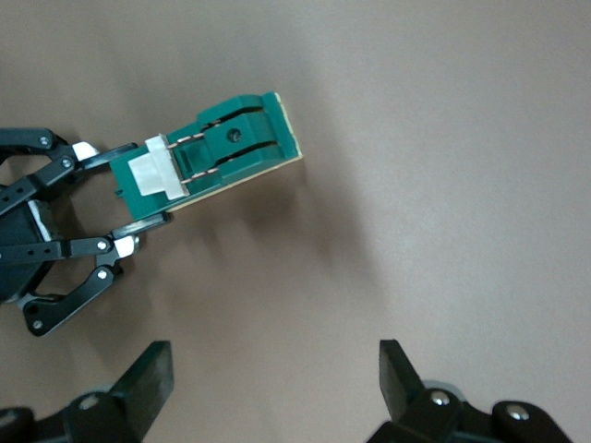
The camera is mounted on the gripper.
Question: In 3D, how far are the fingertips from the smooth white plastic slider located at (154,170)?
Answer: Looks like 5.0 in.

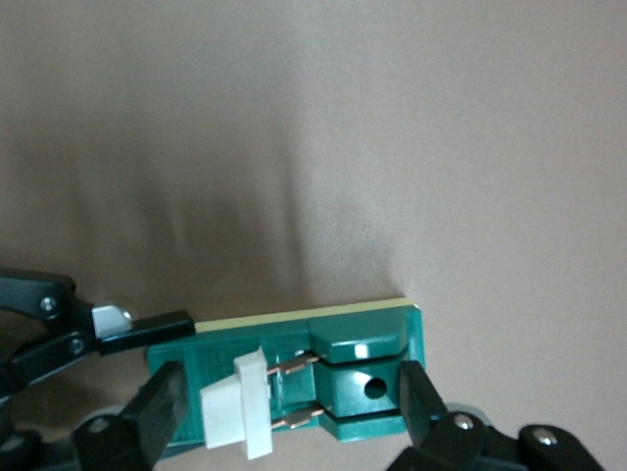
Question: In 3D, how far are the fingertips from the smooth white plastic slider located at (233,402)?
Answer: Looks like 1.2 in.

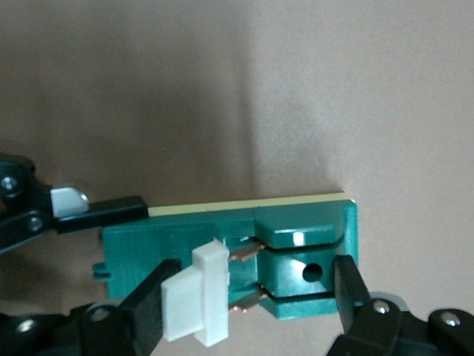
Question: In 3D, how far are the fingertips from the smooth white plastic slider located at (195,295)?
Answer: Looks like 1.5 in.

